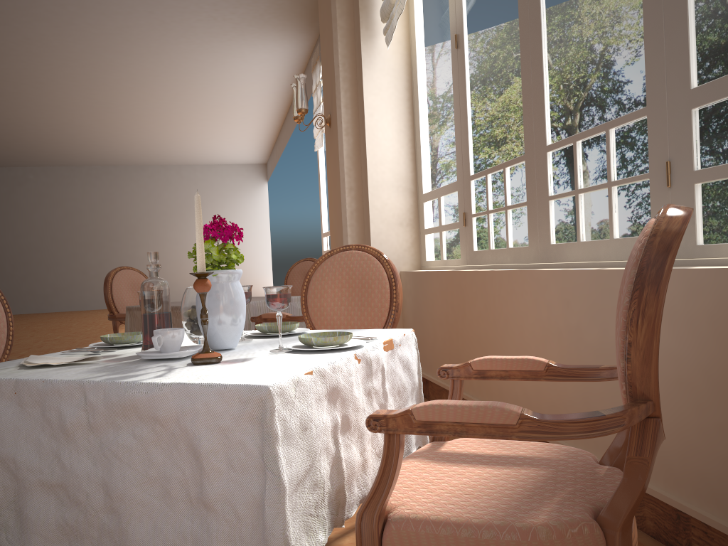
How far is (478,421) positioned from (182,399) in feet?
1.54

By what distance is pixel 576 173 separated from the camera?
244cm

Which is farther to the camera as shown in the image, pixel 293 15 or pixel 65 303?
pixel 65 303

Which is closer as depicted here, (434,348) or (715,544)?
(715,544)

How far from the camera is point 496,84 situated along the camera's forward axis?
3.10 meters

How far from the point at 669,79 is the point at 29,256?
18.3 metres

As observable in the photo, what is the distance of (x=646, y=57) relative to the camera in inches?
79.0

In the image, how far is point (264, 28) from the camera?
8219 millimetres

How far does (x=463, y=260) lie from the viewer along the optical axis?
11.9 feet

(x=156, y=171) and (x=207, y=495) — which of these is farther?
(x=156, y=171)

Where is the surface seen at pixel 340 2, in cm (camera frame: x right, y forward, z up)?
(-16, 444, 196)

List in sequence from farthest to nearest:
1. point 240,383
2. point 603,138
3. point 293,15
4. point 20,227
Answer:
point 20,227, point 293,15, point 603,138, point 240,383

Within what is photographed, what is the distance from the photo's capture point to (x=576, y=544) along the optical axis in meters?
0.99

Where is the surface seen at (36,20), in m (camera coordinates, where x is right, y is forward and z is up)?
(-3.94, 7.59, 3.14)

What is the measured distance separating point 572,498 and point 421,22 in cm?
369

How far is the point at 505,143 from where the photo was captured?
3042mm

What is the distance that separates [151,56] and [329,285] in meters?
8.04

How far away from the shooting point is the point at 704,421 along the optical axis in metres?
1.64

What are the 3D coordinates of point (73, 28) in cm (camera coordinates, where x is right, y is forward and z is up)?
(-363, 788, 316)

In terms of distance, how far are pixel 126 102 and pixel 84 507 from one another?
452 inches

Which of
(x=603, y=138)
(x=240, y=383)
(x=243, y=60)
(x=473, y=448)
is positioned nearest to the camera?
(x=240, y=383)

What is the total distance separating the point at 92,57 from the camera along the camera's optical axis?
895 centimetres

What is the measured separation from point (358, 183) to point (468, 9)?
1.47 m
